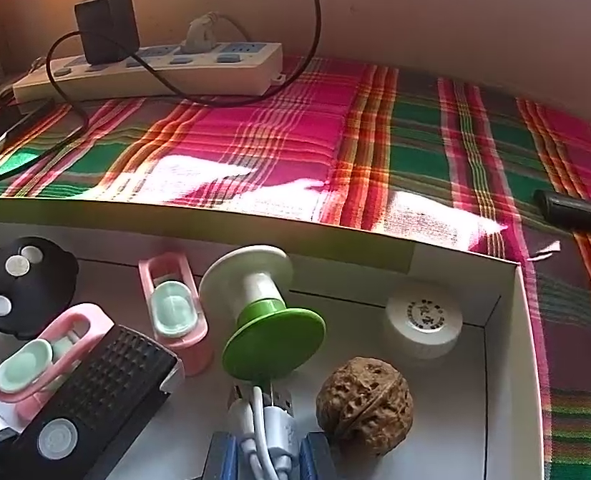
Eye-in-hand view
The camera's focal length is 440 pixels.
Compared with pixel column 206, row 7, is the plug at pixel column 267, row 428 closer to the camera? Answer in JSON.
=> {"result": true}
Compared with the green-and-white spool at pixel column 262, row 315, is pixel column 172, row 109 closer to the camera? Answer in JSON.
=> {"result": false}
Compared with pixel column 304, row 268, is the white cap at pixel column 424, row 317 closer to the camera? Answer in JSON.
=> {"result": true}
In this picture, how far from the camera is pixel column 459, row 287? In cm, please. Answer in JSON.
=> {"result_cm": 14.9}
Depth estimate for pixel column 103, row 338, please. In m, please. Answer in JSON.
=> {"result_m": 0.128}
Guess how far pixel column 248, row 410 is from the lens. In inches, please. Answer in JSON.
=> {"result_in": 4.8}
